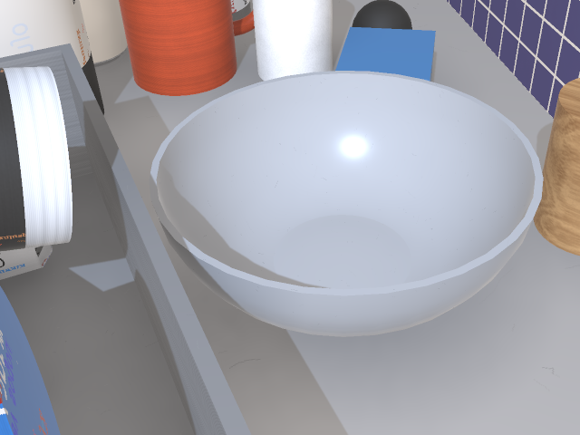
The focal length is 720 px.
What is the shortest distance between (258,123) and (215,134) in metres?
0.03

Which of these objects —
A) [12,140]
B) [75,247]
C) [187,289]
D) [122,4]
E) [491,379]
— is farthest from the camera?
[122,4]

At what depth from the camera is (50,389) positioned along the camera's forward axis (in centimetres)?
27.8

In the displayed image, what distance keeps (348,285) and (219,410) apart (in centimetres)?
14.3

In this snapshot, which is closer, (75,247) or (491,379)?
(491,379)

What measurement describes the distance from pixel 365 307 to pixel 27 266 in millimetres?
154

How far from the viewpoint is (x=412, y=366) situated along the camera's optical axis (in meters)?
0.28

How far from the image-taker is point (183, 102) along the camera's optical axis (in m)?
0.46

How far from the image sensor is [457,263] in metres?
0.31

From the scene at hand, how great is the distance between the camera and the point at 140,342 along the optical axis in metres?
0.29

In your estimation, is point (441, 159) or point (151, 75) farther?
point (151, 75)

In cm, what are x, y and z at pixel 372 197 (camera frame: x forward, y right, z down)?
(35.9, 4.1, -1.0)

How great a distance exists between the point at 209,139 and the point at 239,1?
222mm

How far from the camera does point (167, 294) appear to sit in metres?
0.21

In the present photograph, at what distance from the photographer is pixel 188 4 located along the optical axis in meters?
0.43

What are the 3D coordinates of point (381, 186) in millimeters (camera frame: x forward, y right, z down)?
(359, 46, -15)

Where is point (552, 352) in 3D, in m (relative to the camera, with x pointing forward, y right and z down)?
(0.285, 0.103, 0.053)

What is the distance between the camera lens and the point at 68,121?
371 millimetres

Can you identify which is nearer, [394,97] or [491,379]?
[491,379]

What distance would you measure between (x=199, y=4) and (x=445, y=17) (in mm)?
202

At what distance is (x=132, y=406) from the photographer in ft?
0.89

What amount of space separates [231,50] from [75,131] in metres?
0.14

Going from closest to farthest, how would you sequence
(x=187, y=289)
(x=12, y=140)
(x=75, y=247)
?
(x=12, y=140) → (x=187, y=289) → (x=75, y=247)
